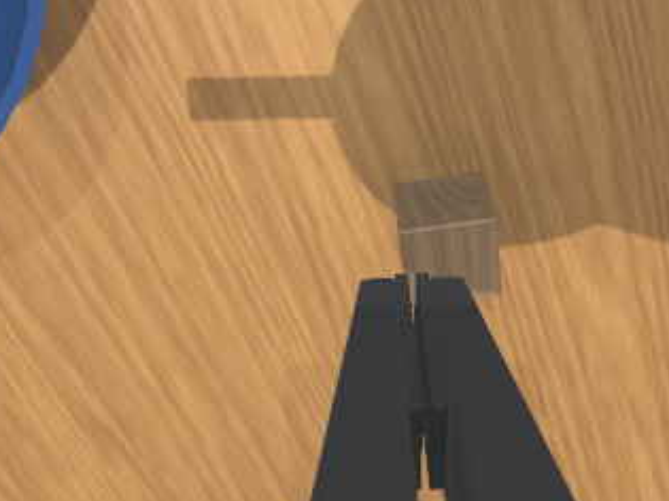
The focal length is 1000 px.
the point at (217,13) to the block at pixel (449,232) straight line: 7.2 cm
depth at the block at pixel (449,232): 23.0 cm
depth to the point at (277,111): 23.7 cm
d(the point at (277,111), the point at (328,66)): 1.7 cm
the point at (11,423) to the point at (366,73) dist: 15.1 cm
